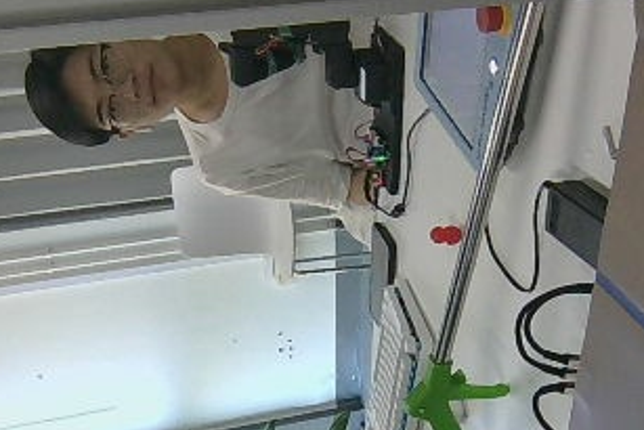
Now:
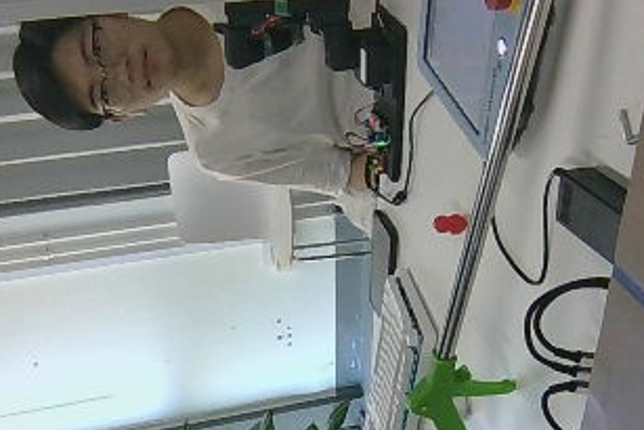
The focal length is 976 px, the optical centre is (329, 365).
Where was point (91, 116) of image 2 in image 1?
[99, 131]
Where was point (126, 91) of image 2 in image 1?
[133, 107]
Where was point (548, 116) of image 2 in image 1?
[537, 132]
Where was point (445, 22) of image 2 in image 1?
[441, 42]
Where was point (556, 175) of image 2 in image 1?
[546, 187]
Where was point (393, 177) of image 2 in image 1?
[391, 190]
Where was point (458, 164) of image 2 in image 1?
[453, 177]
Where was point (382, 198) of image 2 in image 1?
[381, 210]
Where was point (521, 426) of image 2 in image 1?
[514, 428]
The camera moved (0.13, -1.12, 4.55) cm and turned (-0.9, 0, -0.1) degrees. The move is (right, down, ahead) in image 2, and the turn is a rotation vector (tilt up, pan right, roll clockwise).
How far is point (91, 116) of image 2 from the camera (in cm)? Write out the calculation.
Match in image 1: (99, 131)
Lens distortion: small
Without the rotation = (99, 131) rotated by (0.9, 0, 0.1) degrees = (99, 114)
Shift in x = 99 − 91 = 8 px, too small to triangulate
Depth ≈ 142.7 cm
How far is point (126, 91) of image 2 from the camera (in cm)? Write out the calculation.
Match in image 1: (133, 107)
Lens distortion: small
Without the rotation = (133, 107) rotated by (0.9, 0, 0.1) degrees = (133, 90)
Shift in x = 133 − 126 = 7 px, too small to triangulate
Depth ≈ 141.4 cm
